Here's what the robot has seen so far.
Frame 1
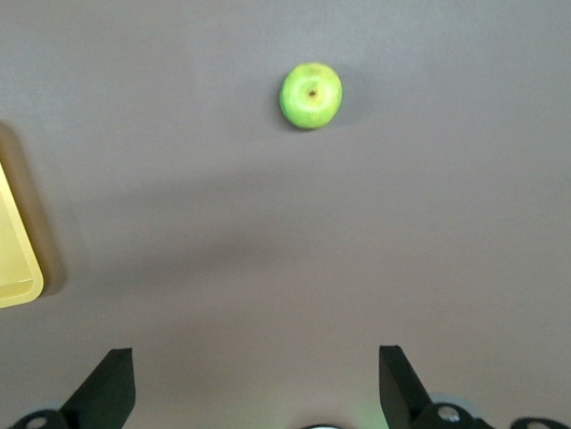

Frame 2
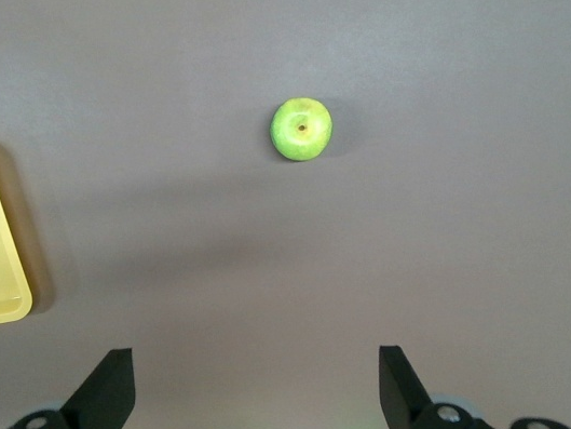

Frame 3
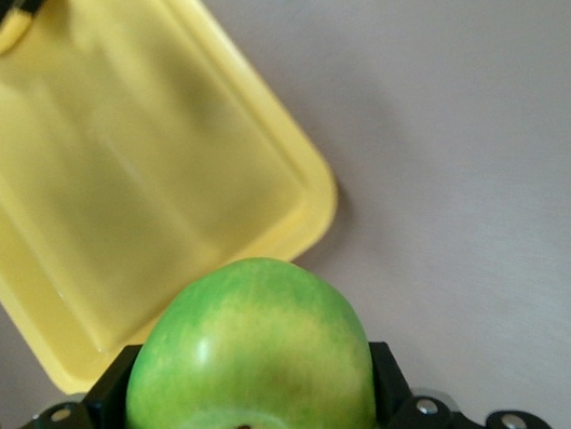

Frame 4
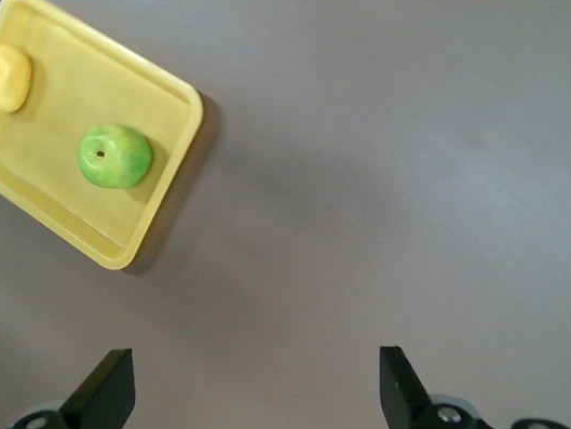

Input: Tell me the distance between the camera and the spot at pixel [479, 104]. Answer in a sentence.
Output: The spot at pixel [479, 104] is at a depth of 44 cm.
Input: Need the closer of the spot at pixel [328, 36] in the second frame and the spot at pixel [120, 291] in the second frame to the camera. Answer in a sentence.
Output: Looking at the spot at pixel [328, 36] in the second frame and the spot at pixel [120, 291] in the second frame, what sits nearer the lens is the spot at pixel [328, 36] in the second frame.
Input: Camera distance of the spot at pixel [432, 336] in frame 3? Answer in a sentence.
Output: The spot at pixel [432, 336] in frame 3 has a depth from the camera of 27 cm.
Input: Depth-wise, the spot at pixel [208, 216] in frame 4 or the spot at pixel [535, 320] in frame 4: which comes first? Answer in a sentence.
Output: Between the spot at pixel [208, 216] in frame 4 and the spot at pixel [535, 320] in frame 4, the one closer to the camera is the spot at pixel [535, 320] in frame 4.
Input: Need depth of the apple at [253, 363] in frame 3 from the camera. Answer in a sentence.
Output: The estimated depth of the apple at [253, 363] in frame 3 from the camera is 12 cm.
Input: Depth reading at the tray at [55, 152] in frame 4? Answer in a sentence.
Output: The tray at [55, 152] in frame 4 appears at a camera distance of 59 cm.
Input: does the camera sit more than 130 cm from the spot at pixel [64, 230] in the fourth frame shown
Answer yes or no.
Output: No.
